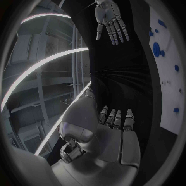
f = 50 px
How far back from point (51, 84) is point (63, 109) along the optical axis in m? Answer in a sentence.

Depth difference is 0.68 m.

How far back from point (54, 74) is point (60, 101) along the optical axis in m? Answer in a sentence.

Depth difference is 0.34 m.

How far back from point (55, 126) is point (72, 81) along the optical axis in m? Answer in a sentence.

Depth difference is 1.18 m.

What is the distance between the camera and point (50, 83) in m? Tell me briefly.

1.49 m.

